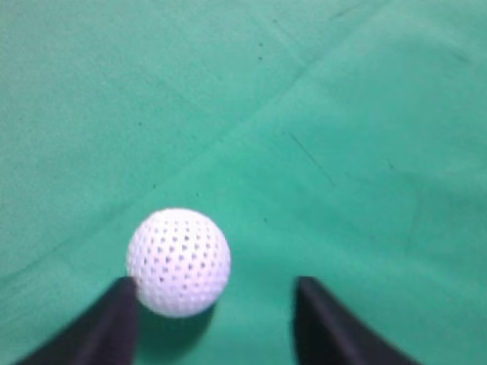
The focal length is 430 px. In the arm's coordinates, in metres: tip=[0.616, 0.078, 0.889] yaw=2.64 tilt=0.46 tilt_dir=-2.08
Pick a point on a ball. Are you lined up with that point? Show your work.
Ball: at (178, 262)
Where the gripper would land: (217, 291)
Gap right in the picture ≈ -0.014 m
Gap up in the picture ≈ 0.011 m
Picture right, in the arm's axes = (cos(yaw), sin(yaw)) = (cos(2.64), sin(2.64)) = (-0.877, 0.481)
Picture up, in the arm's axes = (-sin(yaw), cos(yaw)) = (-0.481, -0.877)
Move = gap right × picture right + gap up × picture up = -0.014 × (-0.877, 0.481) + 0.011 × (-0.481, -0.877) = (0.007, -0.016) m
New position = tip + move = (0.616, 0.078) + (0.007, -0.016) = (0.623, 0.062) m
Length of the move = √(0.007² + (-0.016)²) = 0.017 m
Lined up (within 0.02 m)? 0.017 < 0.02, so yes
